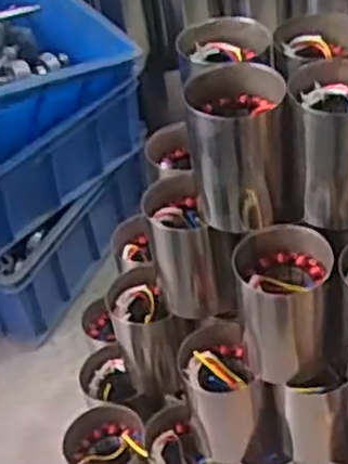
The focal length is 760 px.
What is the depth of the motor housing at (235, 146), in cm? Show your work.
Endpoints: (230, 63), (248, 231)
Physical span ≈ 16.1 cm
Span in pixels = √((248 − 230)² + (231 − 63)²) = 169 px
Depth = focal length × physical span / span in pixels = 760 × 16.1 / 169 = 72.4 cm
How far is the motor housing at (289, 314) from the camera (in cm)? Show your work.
Endpoints: (283, 224), (283, 384)
Physical span ≈ 15.9 cm
Span in pixels = 384 − 224 = 160 px
Depth = focal length × physical span / span in pixels = 760 × 15.9 / 160 = 75.5 cm
